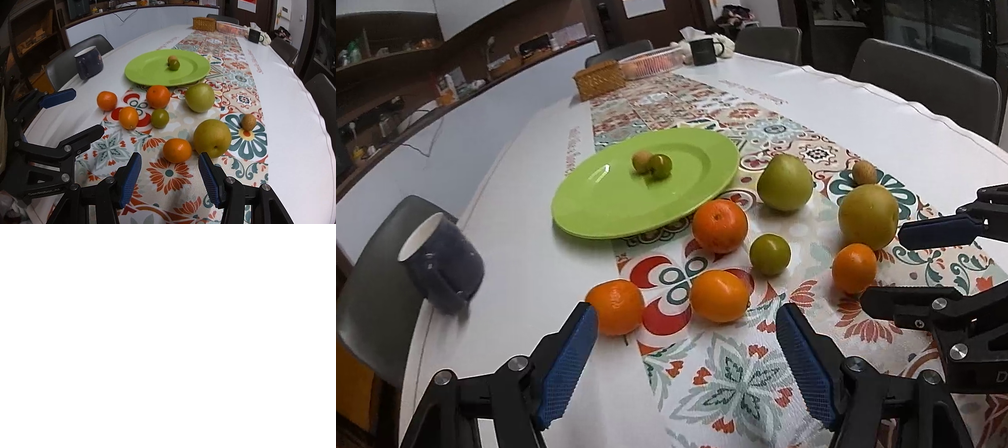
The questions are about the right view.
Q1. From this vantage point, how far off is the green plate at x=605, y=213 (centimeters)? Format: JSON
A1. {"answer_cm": 29.6}

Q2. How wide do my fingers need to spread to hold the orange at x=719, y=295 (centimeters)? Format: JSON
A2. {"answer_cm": 3.7}

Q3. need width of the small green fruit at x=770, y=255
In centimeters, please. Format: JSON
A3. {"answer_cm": 2.9}

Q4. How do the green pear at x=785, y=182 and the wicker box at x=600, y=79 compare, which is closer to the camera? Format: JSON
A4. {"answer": "green pear"}

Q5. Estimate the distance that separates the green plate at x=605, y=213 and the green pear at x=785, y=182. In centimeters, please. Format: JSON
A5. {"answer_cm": 18.2}

